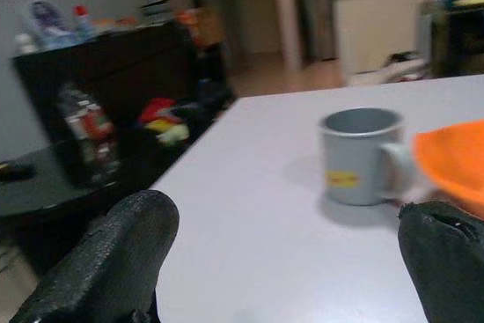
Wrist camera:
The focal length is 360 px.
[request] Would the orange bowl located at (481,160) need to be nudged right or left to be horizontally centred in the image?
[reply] left
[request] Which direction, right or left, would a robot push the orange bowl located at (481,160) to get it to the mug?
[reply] left
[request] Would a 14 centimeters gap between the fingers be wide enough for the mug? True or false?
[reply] true
